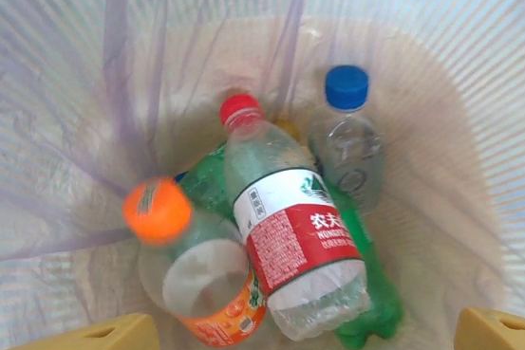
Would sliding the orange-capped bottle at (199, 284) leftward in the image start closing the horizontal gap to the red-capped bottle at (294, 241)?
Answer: No.
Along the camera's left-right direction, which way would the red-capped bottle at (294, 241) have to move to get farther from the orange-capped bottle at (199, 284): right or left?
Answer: Right.
